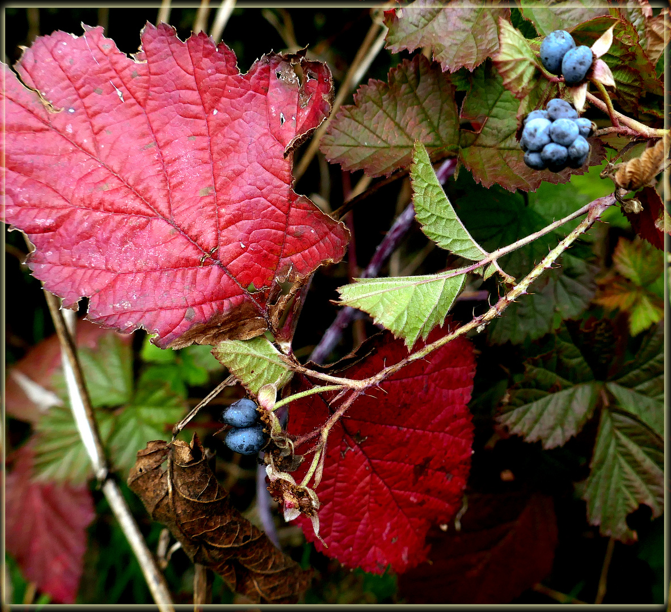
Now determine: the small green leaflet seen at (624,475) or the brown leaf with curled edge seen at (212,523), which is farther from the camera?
The small green leaflet.
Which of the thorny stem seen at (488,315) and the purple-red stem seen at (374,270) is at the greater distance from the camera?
The purple-red stem.
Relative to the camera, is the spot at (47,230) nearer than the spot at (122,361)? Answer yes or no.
Yes.
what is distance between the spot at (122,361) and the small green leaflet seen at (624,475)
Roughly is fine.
15 cm.
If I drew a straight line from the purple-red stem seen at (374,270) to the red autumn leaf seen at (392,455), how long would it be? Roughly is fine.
4 cm.
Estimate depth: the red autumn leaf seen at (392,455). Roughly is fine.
16 cm.
